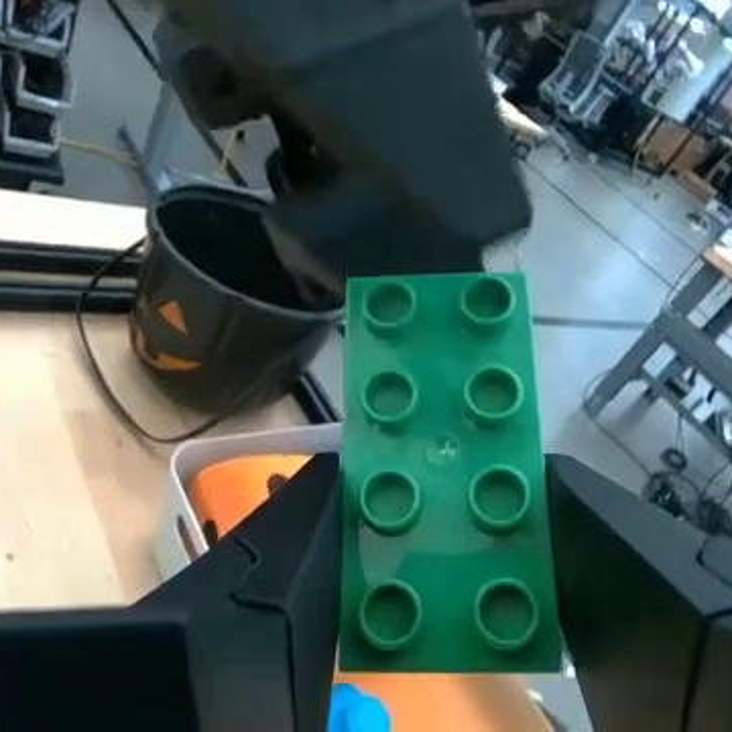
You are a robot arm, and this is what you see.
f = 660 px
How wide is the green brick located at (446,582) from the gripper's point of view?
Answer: 3.0 centimetres
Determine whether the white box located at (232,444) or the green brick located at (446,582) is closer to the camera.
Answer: the green brick
